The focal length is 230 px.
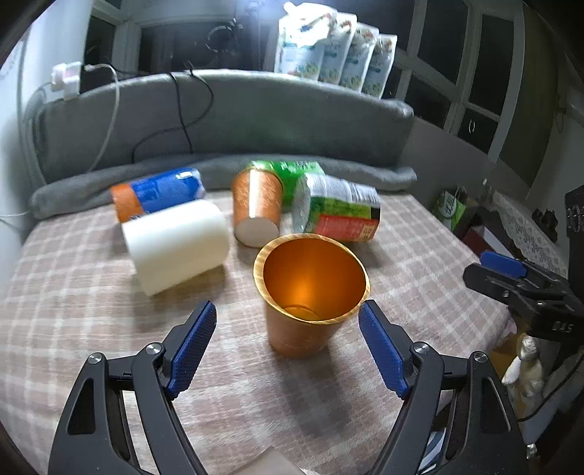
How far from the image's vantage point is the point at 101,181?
10.34 inches

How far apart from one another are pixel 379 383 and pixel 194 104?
1.412ft

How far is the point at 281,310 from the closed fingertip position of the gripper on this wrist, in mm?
16

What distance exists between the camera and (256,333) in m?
0.185

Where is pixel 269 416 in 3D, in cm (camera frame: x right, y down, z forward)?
(-1.4, 12.9, 13.0)

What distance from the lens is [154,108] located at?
0.861ft

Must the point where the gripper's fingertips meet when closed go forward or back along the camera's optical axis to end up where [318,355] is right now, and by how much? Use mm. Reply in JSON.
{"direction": "forward", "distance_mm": 46}

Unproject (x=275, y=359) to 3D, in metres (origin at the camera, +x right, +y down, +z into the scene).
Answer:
(-0.010, 0.097, 0.169)

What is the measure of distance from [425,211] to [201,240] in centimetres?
45.8

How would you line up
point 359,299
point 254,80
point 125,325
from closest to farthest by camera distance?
point 359,299 → point 125,325 → point 254,80

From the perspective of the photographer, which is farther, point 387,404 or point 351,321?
point 351,321

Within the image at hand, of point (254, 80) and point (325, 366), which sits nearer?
point (325, 366)

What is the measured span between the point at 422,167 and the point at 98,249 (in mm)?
748

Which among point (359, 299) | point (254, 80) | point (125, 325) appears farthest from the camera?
point (254, 80)

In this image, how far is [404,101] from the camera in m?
1.122

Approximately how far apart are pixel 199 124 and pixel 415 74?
152.8 cm

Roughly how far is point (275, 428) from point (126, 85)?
1.524 feet

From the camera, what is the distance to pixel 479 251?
1.735 ft

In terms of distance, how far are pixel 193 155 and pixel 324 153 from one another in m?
0.252

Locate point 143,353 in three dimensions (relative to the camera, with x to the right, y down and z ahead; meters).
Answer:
(-0.055, 0.042, 0.065)

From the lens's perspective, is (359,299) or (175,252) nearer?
(359,299)

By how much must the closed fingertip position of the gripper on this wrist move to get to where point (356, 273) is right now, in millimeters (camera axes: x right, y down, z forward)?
(47, -14, 19)

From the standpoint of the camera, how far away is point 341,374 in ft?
0.539

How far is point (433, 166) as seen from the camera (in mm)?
549

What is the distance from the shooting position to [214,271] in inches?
9.10

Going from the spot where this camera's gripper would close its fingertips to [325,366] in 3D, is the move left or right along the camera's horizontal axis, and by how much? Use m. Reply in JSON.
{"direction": "right", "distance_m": 0.032}

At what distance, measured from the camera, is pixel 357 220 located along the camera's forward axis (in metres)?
0.253
